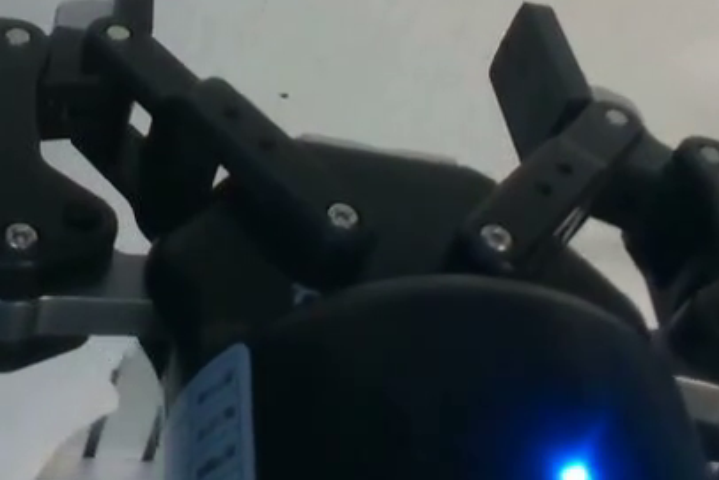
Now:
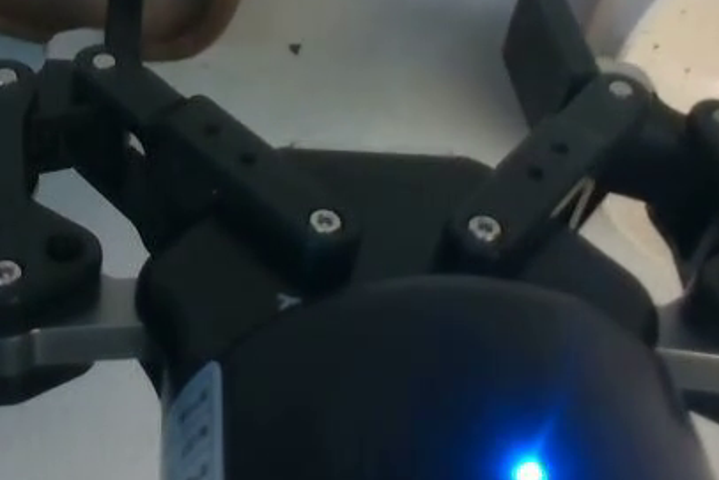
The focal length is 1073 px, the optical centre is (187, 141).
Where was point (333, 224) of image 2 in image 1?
moved
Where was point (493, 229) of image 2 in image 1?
moved
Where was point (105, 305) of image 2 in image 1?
moved
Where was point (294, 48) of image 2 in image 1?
out of view
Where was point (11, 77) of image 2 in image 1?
moved
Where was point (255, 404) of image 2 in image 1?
on the gripper
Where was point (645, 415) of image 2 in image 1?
on the gripper
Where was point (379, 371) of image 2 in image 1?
on the gripper
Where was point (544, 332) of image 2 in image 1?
on the gripper
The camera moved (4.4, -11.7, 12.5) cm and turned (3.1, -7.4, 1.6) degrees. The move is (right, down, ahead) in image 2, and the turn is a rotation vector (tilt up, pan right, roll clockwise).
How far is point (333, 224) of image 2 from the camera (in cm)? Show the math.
In image 1: it moved, so can't triangulate
Depth ≈ 13.4 cm
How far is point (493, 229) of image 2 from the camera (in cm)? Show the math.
In image 1: it moved, so can't triangulate
Depth ≈ 13.6 cm
